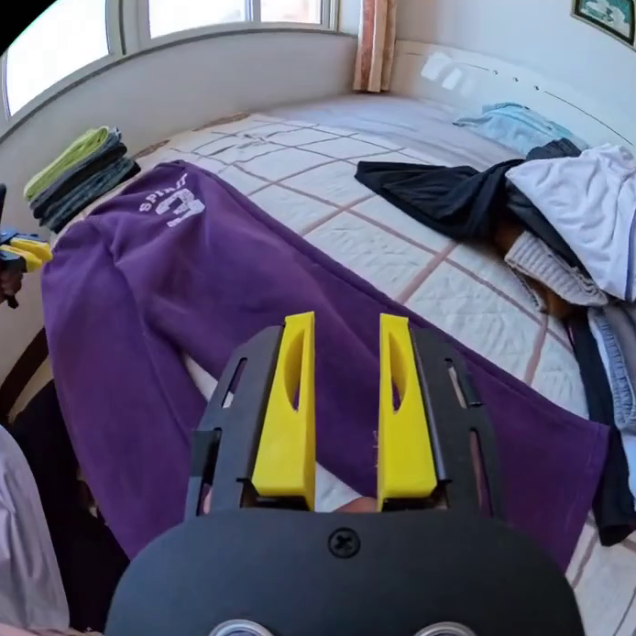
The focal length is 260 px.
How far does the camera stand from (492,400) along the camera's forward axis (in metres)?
0.192

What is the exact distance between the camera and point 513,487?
143 mm

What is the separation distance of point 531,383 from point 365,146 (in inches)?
26.03

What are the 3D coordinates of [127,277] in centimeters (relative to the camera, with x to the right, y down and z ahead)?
(-24.3, -5.8, 28.1)

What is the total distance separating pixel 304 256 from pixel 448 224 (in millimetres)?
217

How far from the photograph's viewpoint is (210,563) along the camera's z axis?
0.117ft

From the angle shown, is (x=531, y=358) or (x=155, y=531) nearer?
(x=155, y=531)

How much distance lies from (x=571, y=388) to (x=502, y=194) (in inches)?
10.70

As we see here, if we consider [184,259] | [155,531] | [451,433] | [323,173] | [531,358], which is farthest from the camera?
[323,173]

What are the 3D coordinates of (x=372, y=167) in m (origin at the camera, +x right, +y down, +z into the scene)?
(0.102, -0.311, 0.474)

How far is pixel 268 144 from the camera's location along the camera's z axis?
2.038 ft

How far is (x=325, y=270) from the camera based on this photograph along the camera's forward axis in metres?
0.295

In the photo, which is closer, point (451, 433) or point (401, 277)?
point (451, 433)

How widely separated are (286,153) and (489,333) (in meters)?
0.588

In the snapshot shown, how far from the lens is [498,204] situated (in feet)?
0.925

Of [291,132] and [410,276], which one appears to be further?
[291,132]

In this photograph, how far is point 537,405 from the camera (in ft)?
0.578

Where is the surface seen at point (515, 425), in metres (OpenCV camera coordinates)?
(0.179, 0.094, 0.174)

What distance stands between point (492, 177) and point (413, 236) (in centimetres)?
15.8

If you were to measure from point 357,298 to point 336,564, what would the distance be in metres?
0.249

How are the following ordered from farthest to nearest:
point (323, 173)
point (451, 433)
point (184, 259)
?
1. point (323, 173)
2. point (184, 259)
3. point (451, 433)

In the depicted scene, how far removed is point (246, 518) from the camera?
1.76 inches

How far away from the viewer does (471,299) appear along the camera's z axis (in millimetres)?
271
